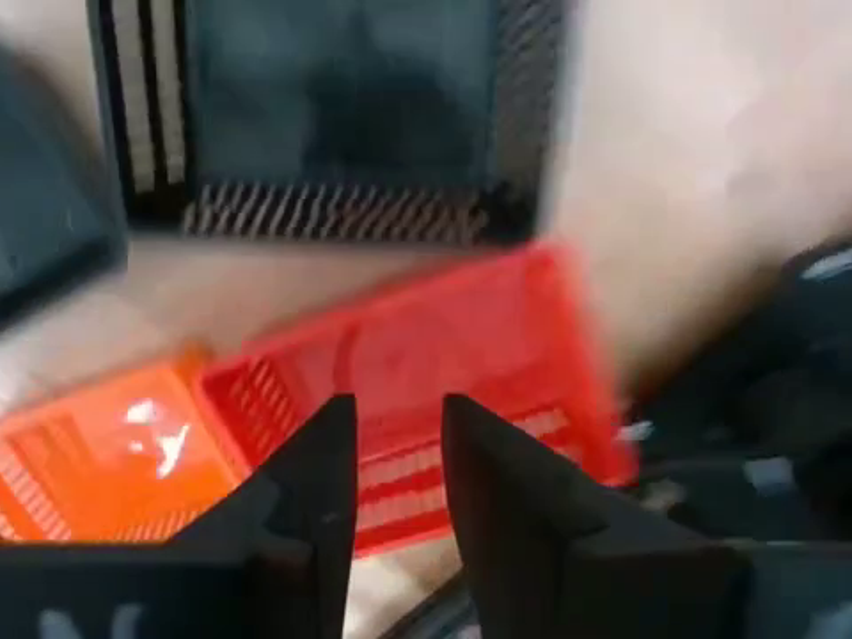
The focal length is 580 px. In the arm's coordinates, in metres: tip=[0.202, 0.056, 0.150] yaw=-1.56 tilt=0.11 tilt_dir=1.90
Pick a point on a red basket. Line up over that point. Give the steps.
Red basket: pixel (425, 382)
Where the gripper would land: (416, 226)
Gap right in the picture ≈ 0.007 m
Gap up in the picture ≈ -0.077 m
Picture right, in the arm's axes = (cos(yaw), sin(yaw)) = (cos(-1.56), sin(-1.56)) = (0.011, -1.000)
Picture up, in the arm's axes = (-sin(yaw), cos(yaw)) = (1.000, 0.011)
Move = gap right × picture right + gap up × picture up = 0.007 × (0.011, -1.000) + (-0.077) × (1.000, 0.011) = (-0.077, -0.008) m
New position = tip + move = (0.202, 0.056) + (-0.077, -0.008) = (0.125, 0.048) m
Distance to move = √((-0.077)² + (-0.008)²) = 0.077 m
Lined up before the move (within 0.02 m)? 0.077 ≥ 0.02, so no
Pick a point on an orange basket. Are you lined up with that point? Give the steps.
Orange basket: pixel (71, 465)
Where the gripper would land: (416, 226)
Gap right in the picture ≈ -0.185 m
Gap up in the picture ≈ -0.139 m
Picture right, in the arm's axes = (cos(yaw), sin(yaw)) = (cos(-1.56), sin(-1.56)) = (0.011, -1.000)
Picture up, in the arm's axes = (-sin(yaw), cos(yaw)) = (1.000, 0.011)
Move = gap right × picture right + gap up × picture up = -0.185 × (0.011, -1.000) + (-0.139) × (1.000, 0.011) = (-0.141, 0.183) m
New position = tip + move = (0.202, 0.056) + (-0.141, 0.183) = (0.061, 0.239) m
Distance to move = √((-0.141)² + 0.183²) = 0.231 m
Lined up (within 0.02 m)? 0.231 ≥ 0.02, so no
